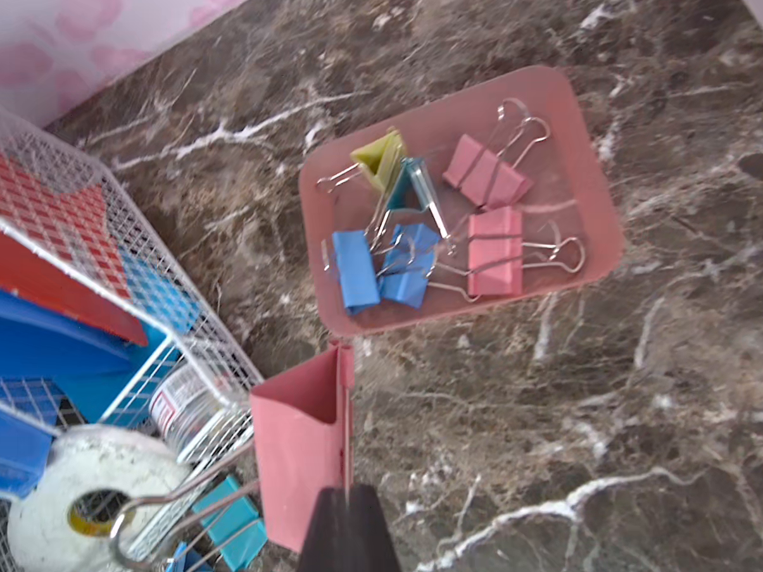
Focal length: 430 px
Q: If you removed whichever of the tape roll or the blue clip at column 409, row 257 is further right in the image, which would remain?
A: The tape roll.
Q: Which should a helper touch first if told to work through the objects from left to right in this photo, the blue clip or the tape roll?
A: The tape roll.
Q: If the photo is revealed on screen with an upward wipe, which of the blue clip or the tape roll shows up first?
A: The tape roll.
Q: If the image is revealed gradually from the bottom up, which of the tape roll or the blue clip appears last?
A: The blue clip.
